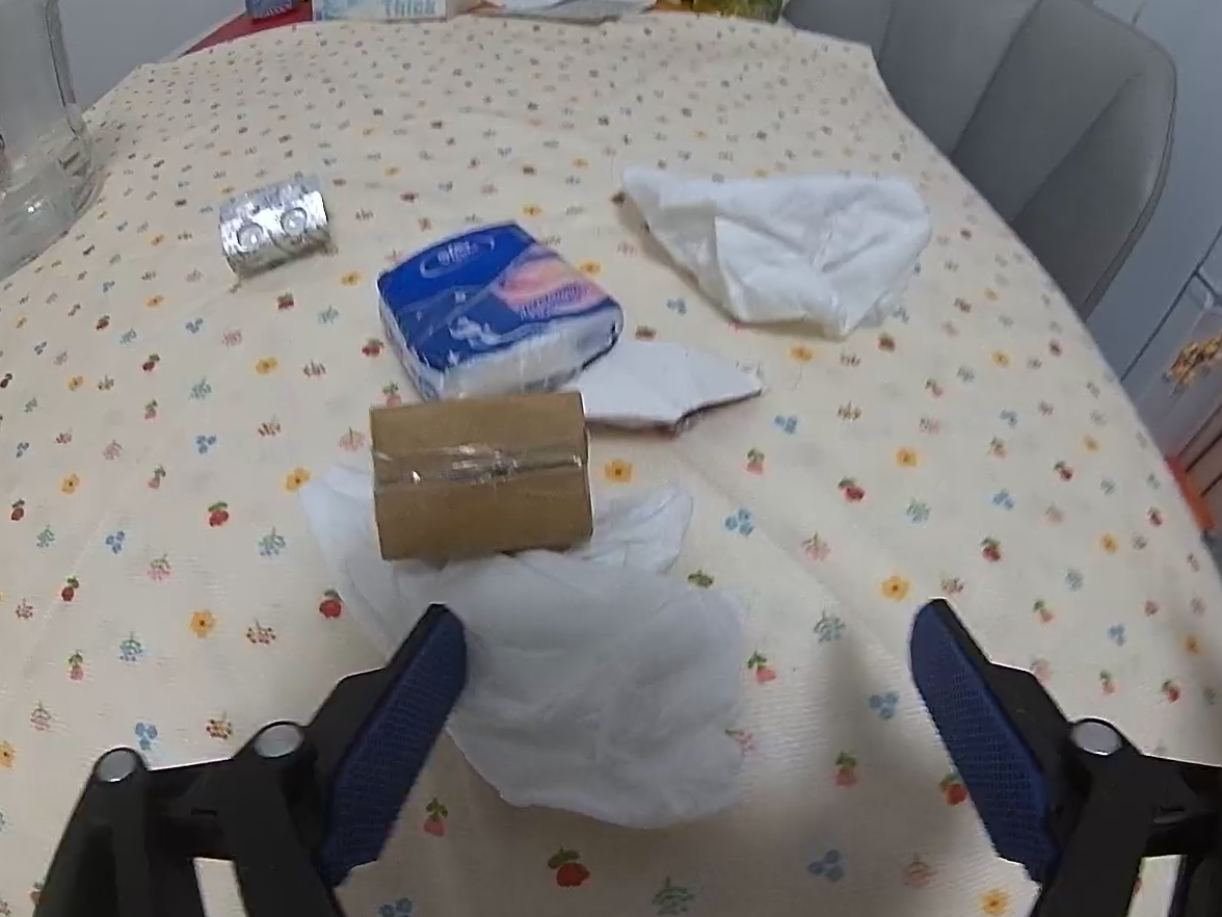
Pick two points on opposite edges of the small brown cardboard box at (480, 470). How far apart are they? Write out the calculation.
True size ≈ 3.3 cm
Edge pixels: (475, 397), (487, 557)
Size in pixels = √((487 − 475)² + (557 − 397)²) = 160 px
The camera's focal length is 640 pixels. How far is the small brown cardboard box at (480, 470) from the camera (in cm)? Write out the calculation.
Depth = focal length × true size ÷ size in pixels = 640 × 3.3 ÷ 160 = 13.2 cm
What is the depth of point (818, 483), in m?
0.178
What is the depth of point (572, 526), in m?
0.131
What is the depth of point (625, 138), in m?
0.301
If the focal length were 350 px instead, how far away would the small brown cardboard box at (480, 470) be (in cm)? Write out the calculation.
Depth = focal length × true size ÷ size in pixels = 350 × 3.3 ÷ 160 = 7.2 cm
